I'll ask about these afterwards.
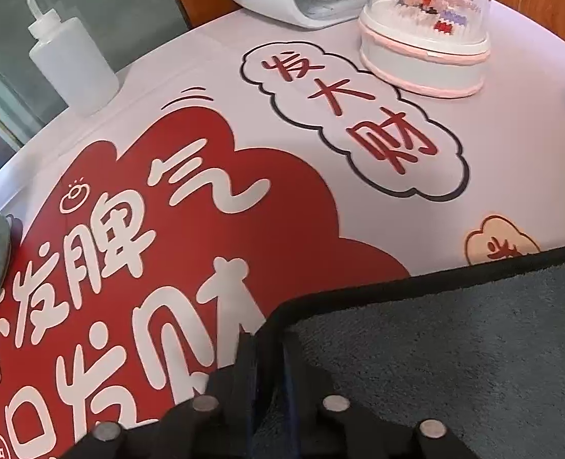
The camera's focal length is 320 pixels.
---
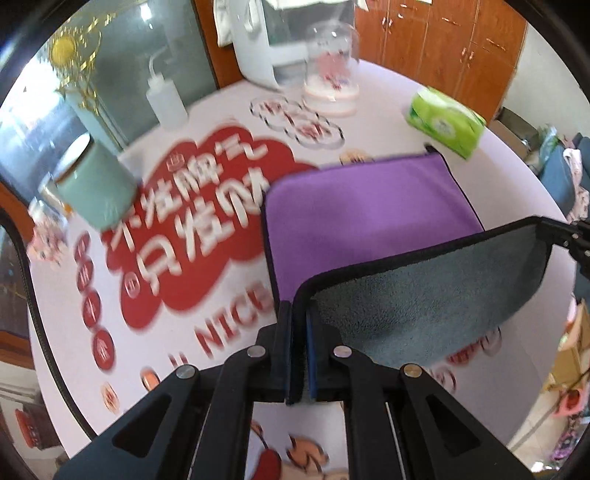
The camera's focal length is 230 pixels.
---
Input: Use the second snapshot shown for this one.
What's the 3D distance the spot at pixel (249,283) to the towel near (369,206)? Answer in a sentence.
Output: I'd say 6.4 in.
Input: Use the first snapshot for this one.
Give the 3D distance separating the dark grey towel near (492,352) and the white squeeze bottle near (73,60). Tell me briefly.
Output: About 15.2 in.
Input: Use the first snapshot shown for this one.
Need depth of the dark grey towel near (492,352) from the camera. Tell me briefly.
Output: About 4.1 in from the camera.
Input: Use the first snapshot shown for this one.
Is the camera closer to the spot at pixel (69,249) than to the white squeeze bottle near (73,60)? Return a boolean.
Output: True
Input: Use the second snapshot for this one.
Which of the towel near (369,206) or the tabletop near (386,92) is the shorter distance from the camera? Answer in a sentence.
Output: It's the towel.
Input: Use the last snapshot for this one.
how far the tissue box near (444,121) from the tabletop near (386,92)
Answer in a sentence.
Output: It's about 7.4 in.
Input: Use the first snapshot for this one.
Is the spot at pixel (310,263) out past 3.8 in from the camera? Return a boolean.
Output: True
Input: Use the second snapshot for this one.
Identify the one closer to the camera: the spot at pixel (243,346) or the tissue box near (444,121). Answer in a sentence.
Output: The nearer one is the spot at pixel (243,346).
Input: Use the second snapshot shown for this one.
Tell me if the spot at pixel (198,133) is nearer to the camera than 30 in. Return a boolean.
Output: True
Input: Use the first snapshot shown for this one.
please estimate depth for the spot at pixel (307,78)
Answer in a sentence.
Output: The spot at pixel (307,78) sits about 9.0 in away.
